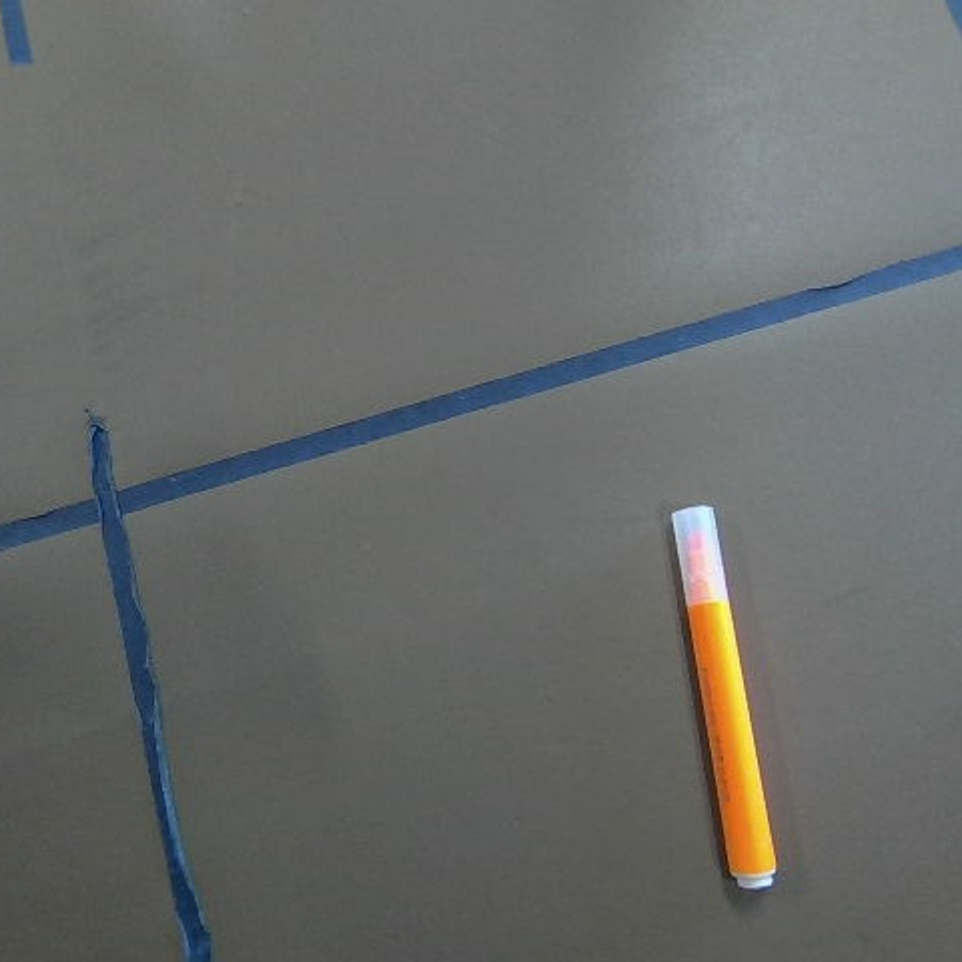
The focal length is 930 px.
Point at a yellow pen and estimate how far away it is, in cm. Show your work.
Pixel: (740, 790)
Edge pixels: (689, 507), (756, 888)
Apparent span = sqrt((756 - 689)^2 + (888 - 507)^2) = 387 px
Actual span ≈ 13.6 cm
Distance = focal length * actual span / apparent span = 930 * 13.6 / 387 = 32.7 cm
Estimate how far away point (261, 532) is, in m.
0.358
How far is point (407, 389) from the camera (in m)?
0.369
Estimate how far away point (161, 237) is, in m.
0.386
